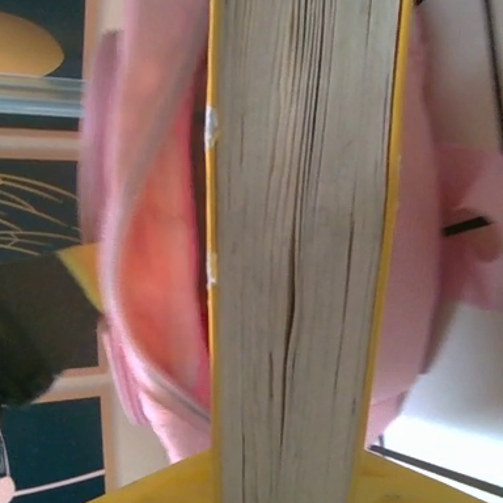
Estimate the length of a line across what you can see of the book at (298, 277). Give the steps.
True size ≈ 1.9 cm
Opposite edges: (209, 274), (383, 281)
Size in the image = sqrt((383 - 209)^2 + (281 - 274)^2) = 174 px
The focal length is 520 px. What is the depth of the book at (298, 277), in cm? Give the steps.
Depth = focal length * true size / size in the image = 520 * 1.9 / 174 = 5.7 cm
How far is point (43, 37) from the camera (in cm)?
64.3
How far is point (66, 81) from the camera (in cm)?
74.7
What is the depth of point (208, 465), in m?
0.082
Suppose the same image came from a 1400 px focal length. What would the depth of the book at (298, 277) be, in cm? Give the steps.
Depth = focal length * true size / size in the image = 1400 * 1.9 / 174 = 15.3 cm
